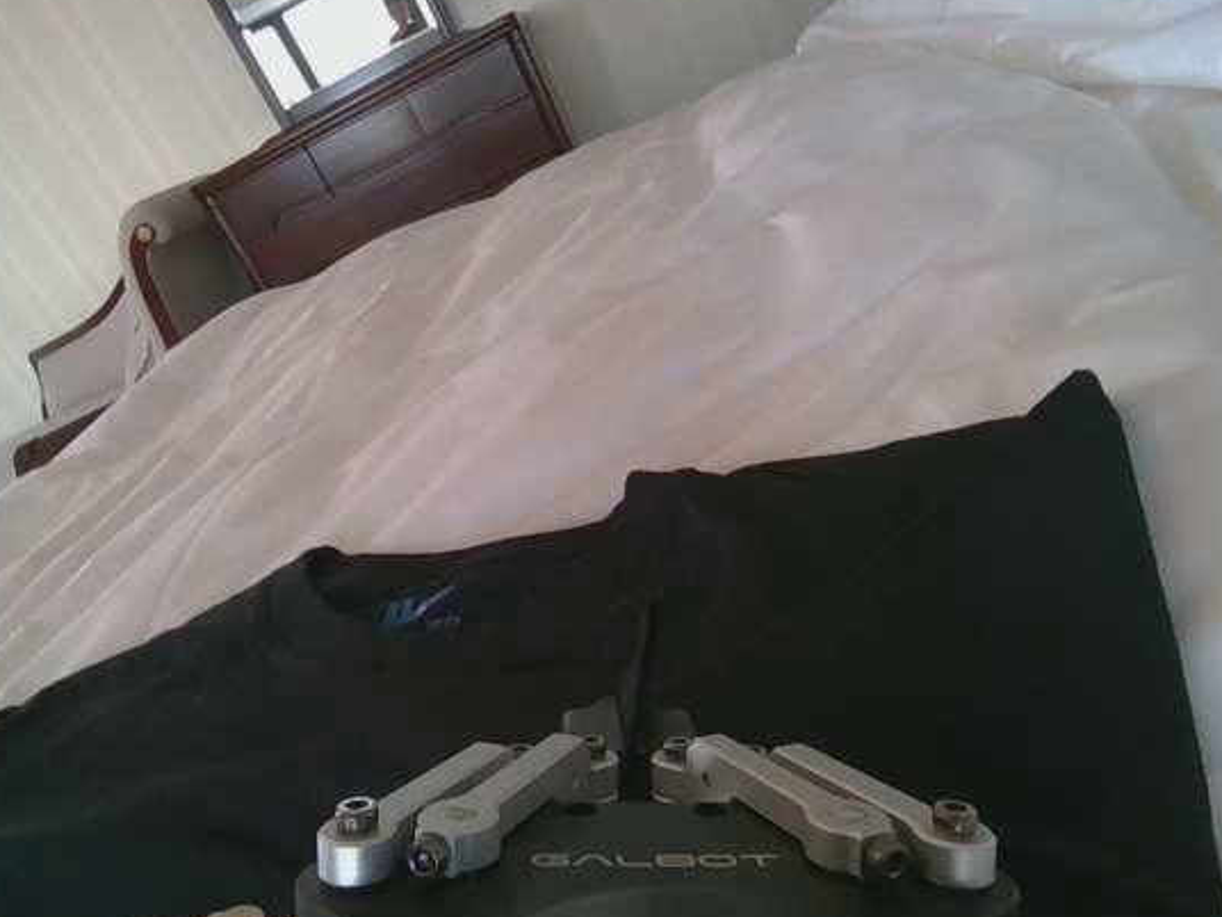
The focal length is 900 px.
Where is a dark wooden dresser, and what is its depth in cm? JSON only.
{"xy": [441, 135], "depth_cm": 270.9}
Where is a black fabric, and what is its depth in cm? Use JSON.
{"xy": [933, 610], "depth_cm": 24.3}
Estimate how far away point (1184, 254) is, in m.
0.325
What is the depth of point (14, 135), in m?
3.135
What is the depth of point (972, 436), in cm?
29.2
